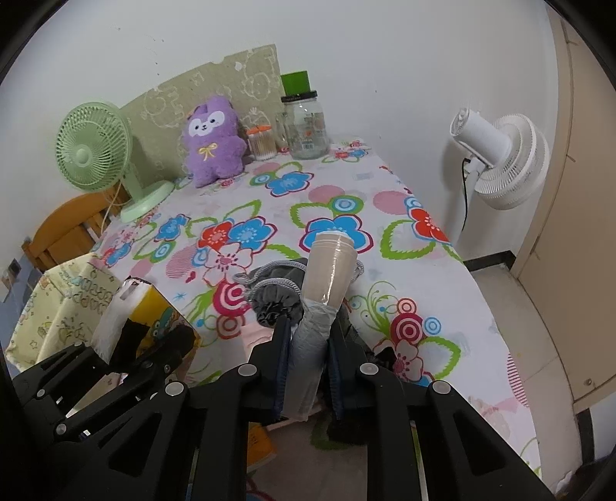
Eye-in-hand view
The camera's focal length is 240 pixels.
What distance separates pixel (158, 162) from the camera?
53.9 cm.
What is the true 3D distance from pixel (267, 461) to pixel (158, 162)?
72.1 cm.
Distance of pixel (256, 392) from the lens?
7.0 cm.
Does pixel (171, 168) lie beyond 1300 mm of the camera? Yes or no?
No.
